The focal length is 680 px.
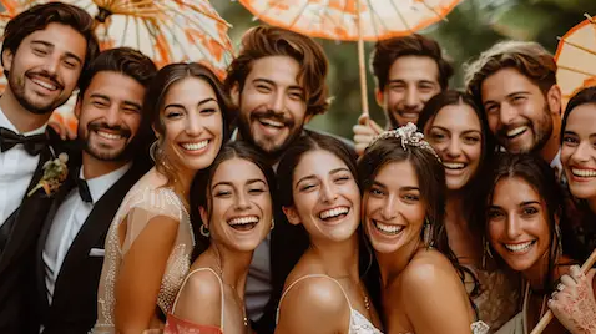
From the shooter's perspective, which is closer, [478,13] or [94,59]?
[94,59]

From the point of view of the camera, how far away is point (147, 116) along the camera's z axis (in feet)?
13.2

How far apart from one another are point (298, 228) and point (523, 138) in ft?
5.15

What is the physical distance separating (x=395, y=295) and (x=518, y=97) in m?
1.71

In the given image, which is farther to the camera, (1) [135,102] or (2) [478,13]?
(2) [478,13]

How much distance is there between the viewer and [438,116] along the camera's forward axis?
420 cm

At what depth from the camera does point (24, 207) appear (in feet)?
13.8

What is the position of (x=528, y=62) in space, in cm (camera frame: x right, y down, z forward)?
(150, -68, 440)

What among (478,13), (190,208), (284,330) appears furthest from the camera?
(478,13)

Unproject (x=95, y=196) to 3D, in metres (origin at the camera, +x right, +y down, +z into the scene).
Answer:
(-1.25, 0.18, 4.22)

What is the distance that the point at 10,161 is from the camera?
14.0 feet

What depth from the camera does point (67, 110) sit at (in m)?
5.18

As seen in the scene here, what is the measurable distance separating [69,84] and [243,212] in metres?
1.61

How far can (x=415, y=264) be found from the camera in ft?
10.8

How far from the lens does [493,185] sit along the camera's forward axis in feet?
12.6

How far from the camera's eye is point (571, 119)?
3735mm

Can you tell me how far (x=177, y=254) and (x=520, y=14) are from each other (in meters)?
8.91

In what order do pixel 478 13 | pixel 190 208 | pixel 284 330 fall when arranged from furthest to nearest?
pixel 478 13 > pixel 190 208 > pixel 284 330

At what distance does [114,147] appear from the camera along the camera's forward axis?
4.17m

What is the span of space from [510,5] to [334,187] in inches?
350

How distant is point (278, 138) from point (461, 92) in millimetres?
1219

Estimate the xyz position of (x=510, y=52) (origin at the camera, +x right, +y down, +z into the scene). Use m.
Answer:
(1.40, -0.75, 4.45)
